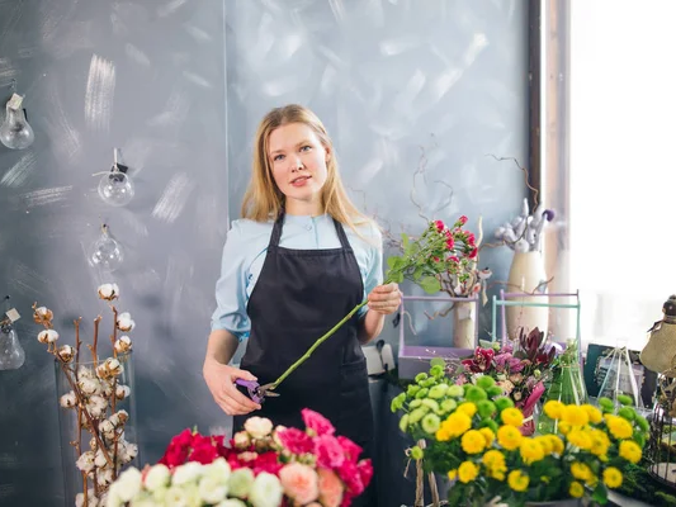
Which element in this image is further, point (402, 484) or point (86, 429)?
point (402, 484)

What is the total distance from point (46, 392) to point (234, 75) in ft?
4.57

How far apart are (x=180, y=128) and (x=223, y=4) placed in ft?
1.61

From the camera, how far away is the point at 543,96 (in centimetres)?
260

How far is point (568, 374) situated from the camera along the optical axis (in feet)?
4.54

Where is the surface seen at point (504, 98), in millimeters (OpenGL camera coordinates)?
(767, 718, -2644)

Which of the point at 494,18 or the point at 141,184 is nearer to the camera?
the point at 141,184

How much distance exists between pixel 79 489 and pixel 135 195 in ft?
3.36

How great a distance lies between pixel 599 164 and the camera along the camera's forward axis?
2298 millimetres

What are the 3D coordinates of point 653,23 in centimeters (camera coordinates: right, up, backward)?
(113, 82, -206)

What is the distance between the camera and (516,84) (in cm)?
265

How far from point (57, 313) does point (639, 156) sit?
2.21 m

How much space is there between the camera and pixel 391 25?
2478 millimetres

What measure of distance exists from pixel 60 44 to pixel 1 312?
38.1 inches

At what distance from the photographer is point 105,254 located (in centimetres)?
197

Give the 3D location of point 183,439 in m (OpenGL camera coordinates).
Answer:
(-0.23, -0.28, -0.85)

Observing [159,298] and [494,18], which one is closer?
[159,298]

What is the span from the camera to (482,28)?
2.60 metres

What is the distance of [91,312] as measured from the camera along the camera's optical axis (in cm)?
206

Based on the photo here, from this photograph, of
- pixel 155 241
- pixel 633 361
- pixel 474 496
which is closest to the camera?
pixel 474 496

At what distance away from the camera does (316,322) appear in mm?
1730

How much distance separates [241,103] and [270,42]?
28 cm

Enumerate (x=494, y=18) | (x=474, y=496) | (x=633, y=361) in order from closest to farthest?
(x=474, y=496) → (x=633, y=361) → (x=494, y=18)
